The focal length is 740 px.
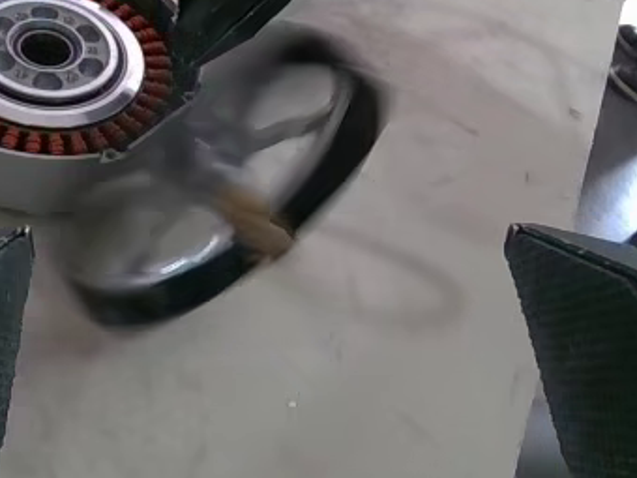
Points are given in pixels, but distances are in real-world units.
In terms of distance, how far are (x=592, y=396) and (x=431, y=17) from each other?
10.99 inches

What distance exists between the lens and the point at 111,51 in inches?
8.37

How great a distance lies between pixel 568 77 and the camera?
35.4cm

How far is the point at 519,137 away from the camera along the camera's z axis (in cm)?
31.3

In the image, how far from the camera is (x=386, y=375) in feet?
0.725

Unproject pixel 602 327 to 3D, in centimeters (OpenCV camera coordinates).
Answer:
(3.1, 0.9, 8.6)

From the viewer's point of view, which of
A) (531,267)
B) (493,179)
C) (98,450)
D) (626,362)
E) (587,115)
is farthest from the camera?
(587,115)

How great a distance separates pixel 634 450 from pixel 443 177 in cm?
20.4

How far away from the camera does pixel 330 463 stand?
0.650ft

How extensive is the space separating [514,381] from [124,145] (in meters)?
0.138

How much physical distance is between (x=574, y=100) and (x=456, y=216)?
0.374 feet

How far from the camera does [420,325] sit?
9.28 inches

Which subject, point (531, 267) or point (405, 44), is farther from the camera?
point (405, 44)

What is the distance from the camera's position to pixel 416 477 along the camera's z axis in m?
0.207

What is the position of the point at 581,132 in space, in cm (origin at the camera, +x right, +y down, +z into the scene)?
(11.3, -4.7, 33.3)

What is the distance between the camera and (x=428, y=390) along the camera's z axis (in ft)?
0.735

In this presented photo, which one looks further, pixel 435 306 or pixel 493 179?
pixel 493 179

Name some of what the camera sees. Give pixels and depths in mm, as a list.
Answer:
- motor housing [40,70]: 198 mm
